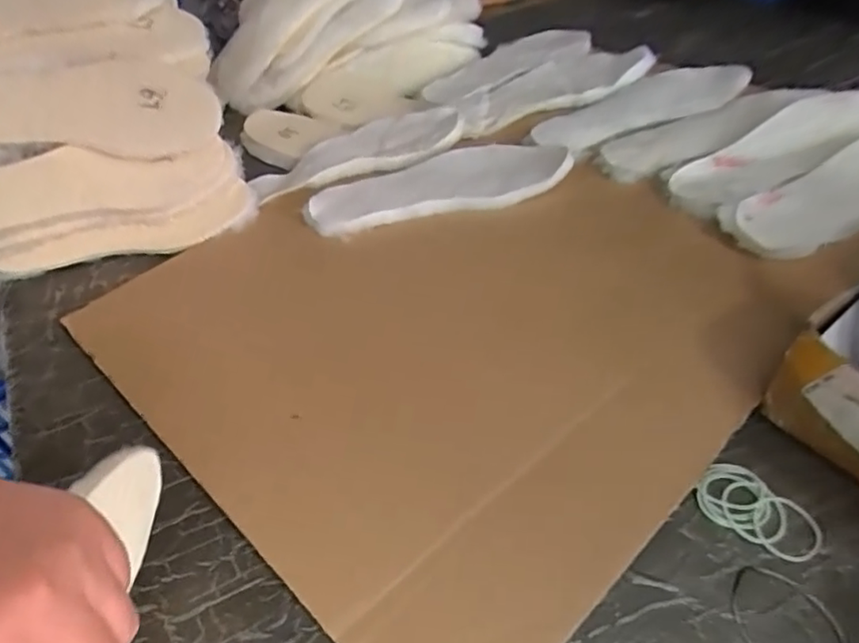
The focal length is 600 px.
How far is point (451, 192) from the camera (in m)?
0.651
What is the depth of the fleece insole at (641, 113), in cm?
72.4
